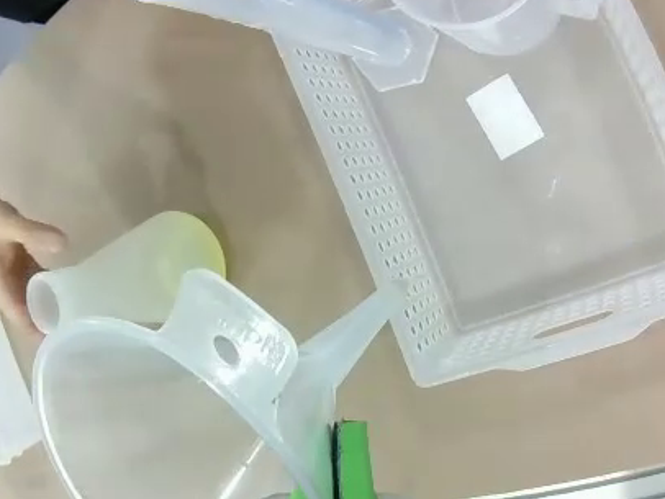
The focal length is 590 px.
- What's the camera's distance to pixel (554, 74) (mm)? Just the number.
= 376
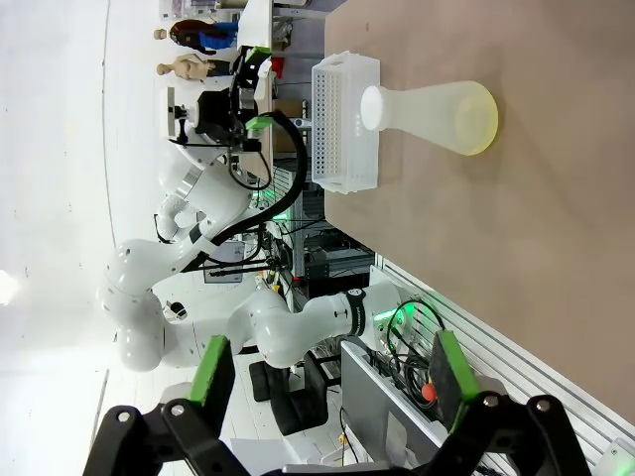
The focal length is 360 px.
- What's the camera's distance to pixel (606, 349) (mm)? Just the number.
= 280
